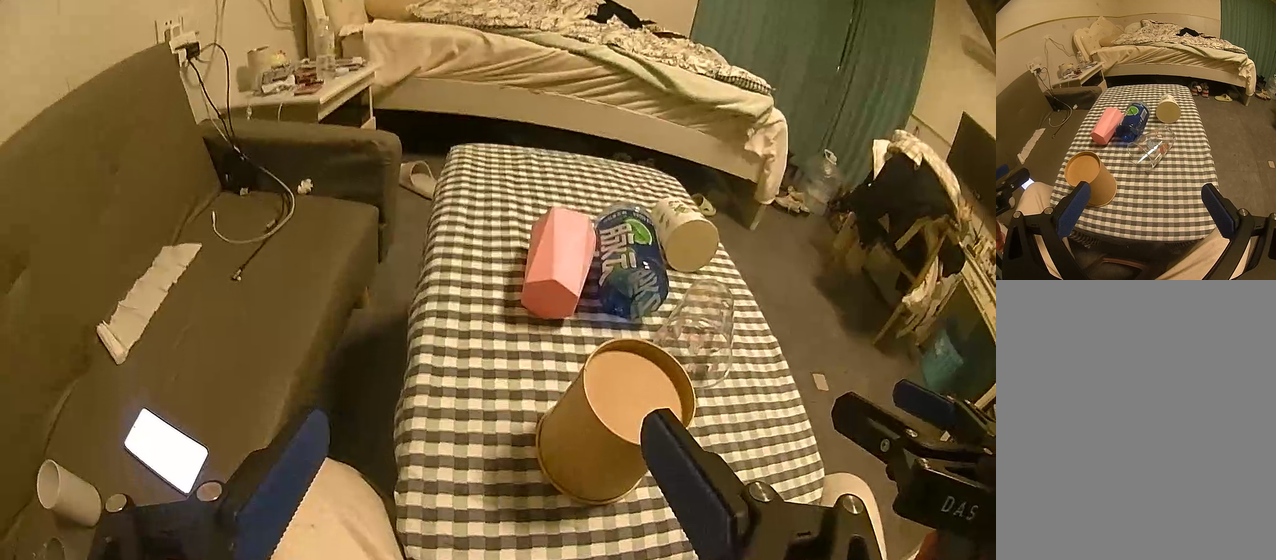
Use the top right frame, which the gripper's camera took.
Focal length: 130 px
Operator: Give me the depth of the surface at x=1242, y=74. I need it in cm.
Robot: Approximately 97.2 centimeters.
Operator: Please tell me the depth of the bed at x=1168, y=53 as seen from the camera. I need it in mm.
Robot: Around 1151 millimeters.
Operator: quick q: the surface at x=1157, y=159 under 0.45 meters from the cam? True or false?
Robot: true
